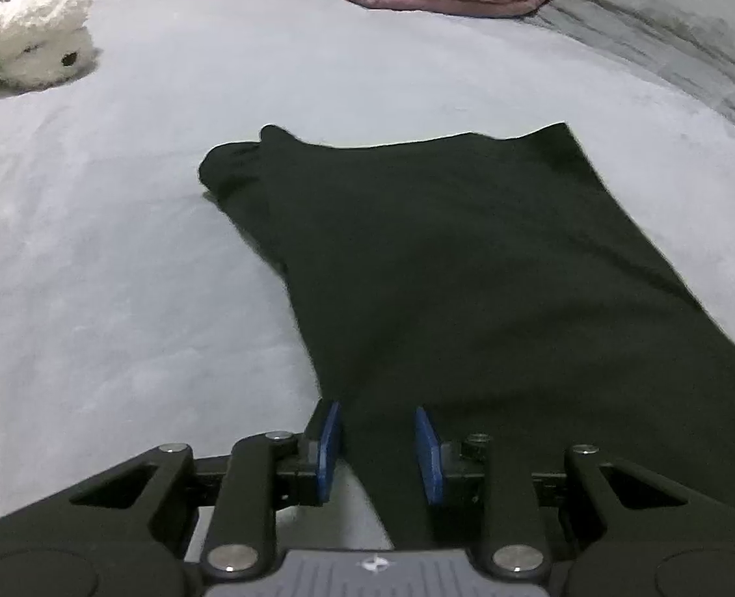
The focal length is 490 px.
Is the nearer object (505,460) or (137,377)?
(505,460)

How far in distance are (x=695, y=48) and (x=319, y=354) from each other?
37.96 inches

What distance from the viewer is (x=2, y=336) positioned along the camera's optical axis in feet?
0.550

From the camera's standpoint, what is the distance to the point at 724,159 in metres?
0.495

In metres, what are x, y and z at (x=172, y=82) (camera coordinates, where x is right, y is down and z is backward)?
(-0.188, -0.208, -0.407)

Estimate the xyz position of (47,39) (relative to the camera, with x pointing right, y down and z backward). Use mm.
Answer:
(-338, -271, -371)

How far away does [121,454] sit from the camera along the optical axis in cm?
14.4

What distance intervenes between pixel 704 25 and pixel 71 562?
1.067m

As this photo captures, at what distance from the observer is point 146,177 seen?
27.4 centimetres

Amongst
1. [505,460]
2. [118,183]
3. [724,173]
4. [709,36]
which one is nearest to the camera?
[505,460]

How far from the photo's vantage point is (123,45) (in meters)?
0.510

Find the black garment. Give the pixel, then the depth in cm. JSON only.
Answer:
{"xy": [473, 278], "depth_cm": 21.2}

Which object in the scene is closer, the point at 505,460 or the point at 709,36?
the point at 505,460

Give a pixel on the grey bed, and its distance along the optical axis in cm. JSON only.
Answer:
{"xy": [44, 253], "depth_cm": 20.9}

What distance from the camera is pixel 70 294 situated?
0.632 ft

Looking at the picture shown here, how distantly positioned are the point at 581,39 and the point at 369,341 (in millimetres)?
1035

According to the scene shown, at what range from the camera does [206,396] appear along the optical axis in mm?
168

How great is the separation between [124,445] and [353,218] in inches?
5.64

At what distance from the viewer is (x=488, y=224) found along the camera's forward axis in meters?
0.244
